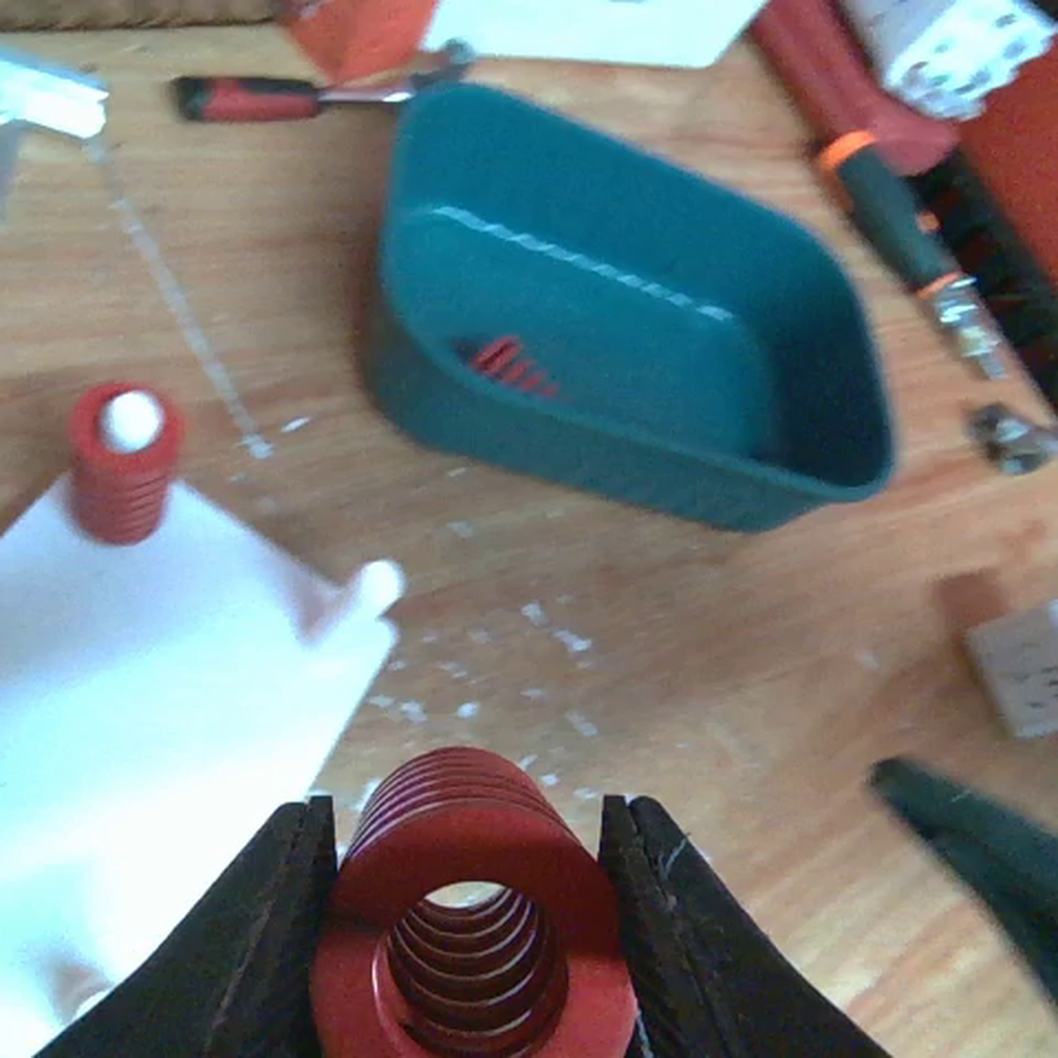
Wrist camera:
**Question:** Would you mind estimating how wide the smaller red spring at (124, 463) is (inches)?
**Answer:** 1.1

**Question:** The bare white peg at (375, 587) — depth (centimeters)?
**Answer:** 23.7

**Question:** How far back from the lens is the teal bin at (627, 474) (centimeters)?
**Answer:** 35.0

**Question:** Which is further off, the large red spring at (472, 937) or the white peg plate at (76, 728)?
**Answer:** white peg plate

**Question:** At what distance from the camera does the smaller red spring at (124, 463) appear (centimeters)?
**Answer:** 23.1

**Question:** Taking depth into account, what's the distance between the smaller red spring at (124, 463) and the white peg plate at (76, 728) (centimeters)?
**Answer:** 7.8

